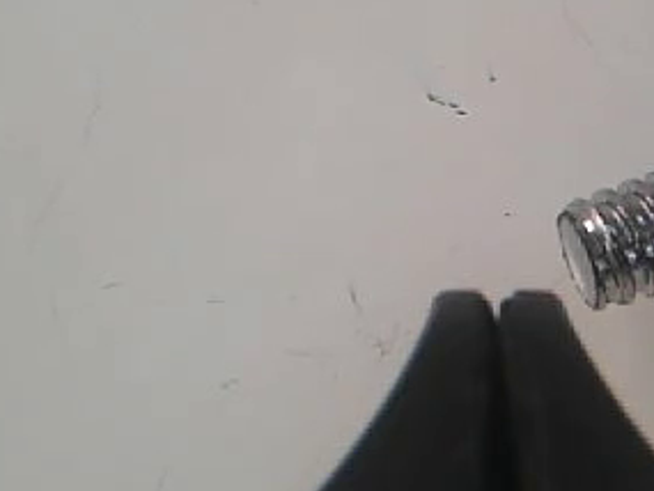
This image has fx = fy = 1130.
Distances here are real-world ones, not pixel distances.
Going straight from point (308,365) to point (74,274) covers 70mm.
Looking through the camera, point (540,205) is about 292mm away.
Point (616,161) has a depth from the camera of 295mm.
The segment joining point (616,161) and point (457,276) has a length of 54mm.
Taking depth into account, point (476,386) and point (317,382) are 181mm apart.
